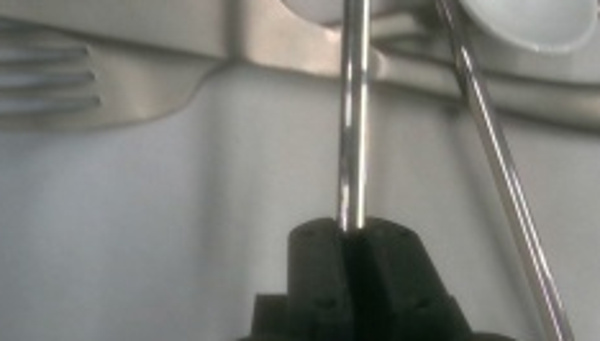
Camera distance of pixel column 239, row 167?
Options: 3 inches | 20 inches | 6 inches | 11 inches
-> 6 inches
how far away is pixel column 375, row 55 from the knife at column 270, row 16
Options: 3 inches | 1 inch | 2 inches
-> 1 inch
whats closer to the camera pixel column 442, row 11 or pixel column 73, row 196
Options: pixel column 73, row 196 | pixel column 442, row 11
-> pixel column 73, row 196
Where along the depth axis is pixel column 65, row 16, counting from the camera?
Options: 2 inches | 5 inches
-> 5 inches
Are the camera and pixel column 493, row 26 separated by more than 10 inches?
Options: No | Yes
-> No
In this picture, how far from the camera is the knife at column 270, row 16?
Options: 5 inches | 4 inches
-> 5 inches
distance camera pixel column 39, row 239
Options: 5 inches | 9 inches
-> 5 inches
